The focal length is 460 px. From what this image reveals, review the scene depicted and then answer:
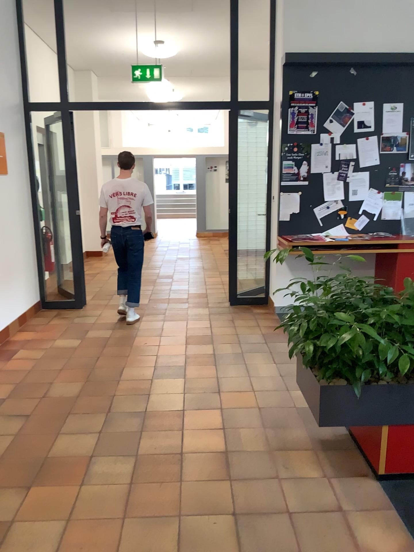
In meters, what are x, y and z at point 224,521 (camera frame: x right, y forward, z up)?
(0.08, 2.06, -1.13)

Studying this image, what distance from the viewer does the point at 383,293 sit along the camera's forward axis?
257cm

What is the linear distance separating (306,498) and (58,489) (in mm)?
1213

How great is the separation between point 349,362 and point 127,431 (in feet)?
4.63

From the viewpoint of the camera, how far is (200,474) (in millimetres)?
2381

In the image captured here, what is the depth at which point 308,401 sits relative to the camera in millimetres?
2430

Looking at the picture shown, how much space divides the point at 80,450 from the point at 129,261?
8.17 ft

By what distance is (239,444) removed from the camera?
8.68 feet

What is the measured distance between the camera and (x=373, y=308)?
7.48 feet

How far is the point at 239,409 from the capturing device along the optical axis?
3.04 meters

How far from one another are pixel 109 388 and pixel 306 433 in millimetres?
1456

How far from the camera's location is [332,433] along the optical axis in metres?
2.71

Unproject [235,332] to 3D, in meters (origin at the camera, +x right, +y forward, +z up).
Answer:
(0.28, 4.52, -0.61)

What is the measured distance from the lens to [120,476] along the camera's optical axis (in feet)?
7.79

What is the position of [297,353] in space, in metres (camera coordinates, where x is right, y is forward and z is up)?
(0.47, 2.34, -0.43)

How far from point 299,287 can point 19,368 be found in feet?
7.98

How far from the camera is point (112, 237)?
4836 mm

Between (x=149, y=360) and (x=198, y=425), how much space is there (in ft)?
3.70
